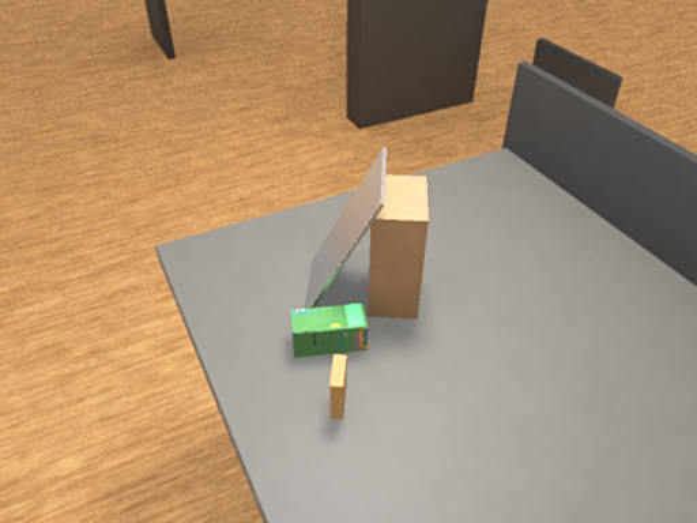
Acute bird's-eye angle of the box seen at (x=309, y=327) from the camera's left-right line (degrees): 8 deg
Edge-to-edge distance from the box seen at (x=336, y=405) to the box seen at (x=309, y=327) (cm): 5.8 centimeters
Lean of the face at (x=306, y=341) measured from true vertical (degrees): 0 deg
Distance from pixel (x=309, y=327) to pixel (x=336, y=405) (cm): 12.1 centimeters
